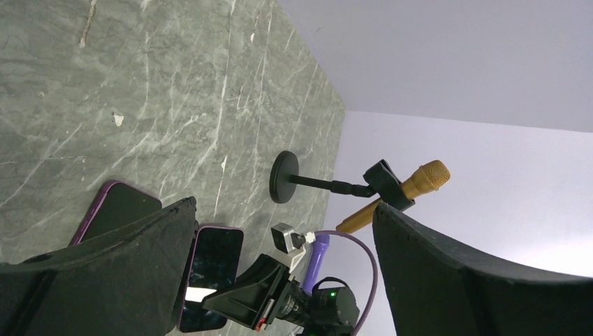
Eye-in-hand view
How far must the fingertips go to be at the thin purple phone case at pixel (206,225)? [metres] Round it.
0.29 m
